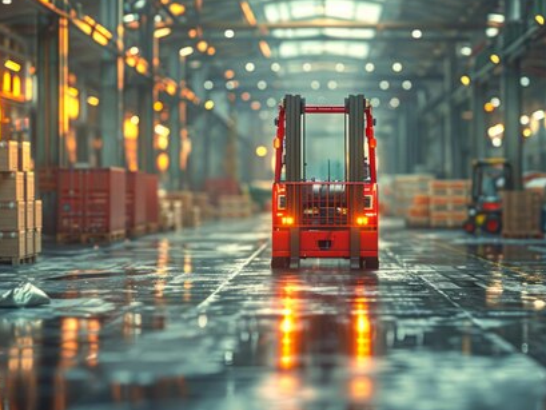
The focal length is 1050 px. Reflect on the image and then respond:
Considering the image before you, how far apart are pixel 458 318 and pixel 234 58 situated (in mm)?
51921

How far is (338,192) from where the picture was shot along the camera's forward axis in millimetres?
20040

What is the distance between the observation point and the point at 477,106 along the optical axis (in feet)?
165

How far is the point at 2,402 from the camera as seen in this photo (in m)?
7.49

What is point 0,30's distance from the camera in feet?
132

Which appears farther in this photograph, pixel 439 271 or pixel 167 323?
pixel 439 271

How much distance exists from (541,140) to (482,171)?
2249 centimetres

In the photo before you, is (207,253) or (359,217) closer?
(359,217)

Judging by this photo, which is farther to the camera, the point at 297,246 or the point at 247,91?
the point at 247,91

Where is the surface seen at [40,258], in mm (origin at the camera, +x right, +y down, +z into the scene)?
(-5468, 1259, 25083)

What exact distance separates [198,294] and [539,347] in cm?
661

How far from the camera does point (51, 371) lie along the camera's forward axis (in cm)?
873

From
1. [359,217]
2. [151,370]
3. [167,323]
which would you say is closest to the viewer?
[151,370]

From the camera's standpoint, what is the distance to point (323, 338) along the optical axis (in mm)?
10508

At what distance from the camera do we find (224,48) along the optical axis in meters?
62.3

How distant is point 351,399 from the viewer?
291 inches

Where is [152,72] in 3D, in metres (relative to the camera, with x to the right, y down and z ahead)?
(-5.43, -5.98, 47.87)

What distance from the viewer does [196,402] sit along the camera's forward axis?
7.34 metres

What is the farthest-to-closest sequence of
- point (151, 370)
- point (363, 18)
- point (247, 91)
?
point (247, 91) > point (363, 18) > point (151, 370)

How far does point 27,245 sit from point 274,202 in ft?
20.6

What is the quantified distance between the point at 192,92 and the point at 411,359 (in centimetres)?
5410

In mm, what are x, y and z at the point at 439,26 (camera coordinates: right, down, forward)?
(7434, -7977, 46542)

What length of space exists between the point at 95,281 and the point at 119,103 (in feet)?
74.5
